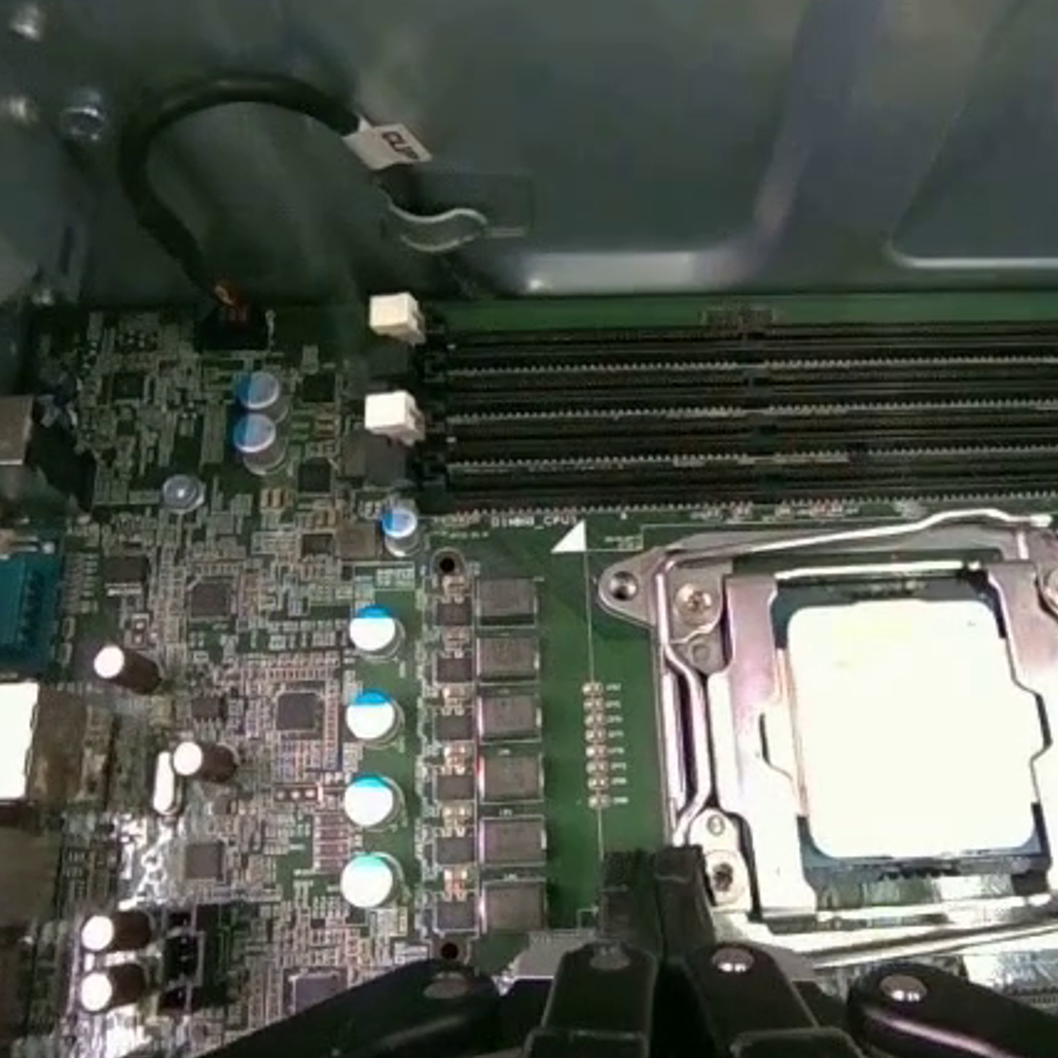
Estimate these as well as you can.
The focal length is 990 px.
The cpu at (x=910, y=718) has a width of 1.8 in.
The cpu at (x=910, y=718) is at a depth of 6.7 in.
